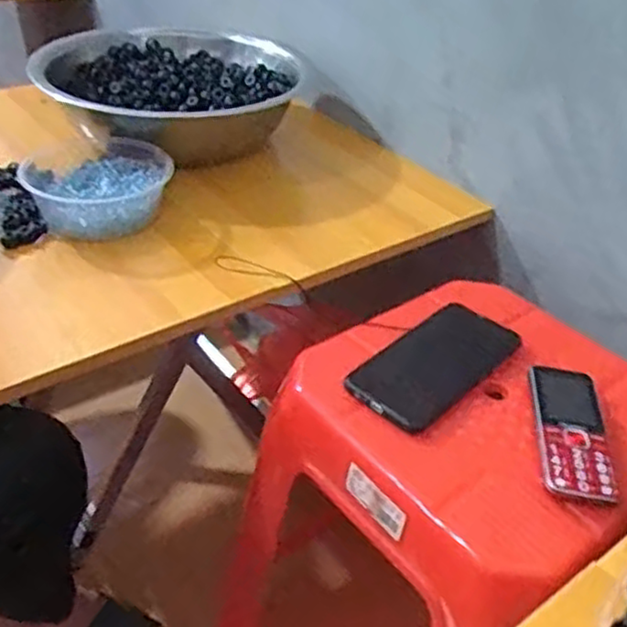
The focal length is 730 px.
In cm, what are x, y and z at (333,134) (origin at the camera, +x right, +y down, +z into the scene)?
(2.6, -23.1, 92.4)

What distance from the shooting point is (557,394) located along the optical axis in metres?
0.598

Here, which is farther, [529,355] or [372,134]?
[372,134]

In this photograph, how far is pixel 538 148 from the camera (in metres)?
0.752

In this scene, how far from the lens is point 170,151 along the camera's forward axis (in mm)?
762

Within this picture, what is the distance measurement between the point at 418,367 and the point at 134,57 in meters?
0.636

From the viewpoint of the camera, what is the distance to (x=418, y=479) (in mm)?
557

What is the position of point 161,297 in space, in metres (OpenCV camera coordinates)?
(-0.152, -0.016, 0.725)

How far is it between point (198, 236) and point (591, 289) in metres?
0.403

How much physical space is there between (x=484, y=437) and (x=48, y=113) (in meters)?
0.850

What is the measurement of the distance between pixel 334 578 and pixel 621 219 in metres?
0.634

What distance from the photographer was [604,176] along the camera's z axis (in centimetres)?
69.8

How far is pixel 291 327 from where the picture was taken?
1101 millimetres

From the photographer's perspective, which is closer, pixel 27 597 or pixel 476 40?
pixel 476 40

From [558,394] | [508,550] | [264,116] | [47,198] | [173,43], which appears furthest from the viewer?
[173,43]

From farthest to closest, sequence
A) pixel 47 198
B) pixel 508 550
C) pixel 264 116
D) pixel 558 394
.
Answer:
pixel 264 116 > pixel 47 198 > pixel 558 394 > pixel 508 550

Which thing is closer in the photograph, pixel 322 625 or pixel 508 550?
pixel 508 550

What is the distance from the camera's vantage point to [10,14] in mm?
2412

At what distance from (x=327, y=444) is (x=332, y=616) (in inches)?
21.37

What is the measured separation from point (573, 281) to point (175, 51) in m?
0.624

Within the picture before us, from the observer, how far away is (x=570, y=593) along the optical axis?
432 mm

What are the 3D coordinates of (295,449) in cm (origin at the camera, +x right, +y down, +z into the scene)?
(-1.6, 11.7, 63.5)

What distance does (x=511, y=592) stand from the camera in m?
0.490
